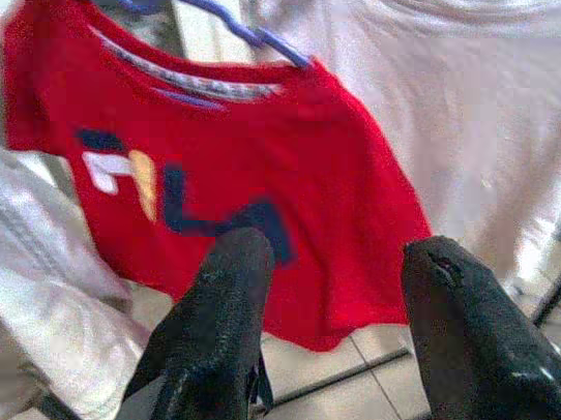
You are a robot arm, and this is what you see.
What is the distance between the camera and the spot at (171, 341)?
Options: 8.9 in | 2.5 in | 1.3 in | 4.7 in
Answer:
2.5 in
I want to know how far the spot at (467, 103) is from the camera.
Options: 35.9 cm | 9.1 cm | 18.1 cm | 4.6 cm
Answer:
35.9 cm
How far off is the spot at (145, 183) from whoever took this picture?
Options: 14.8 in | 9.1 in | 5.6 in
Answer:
14.8 in
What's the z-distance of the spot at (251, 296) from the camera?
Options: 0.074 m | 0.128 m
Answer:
0.074 m
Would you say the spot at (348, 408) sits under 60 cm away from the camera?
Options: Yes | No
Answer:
No
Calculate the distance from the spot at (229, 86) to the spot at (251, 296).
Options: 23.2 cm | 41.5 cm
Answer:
23.2 cm
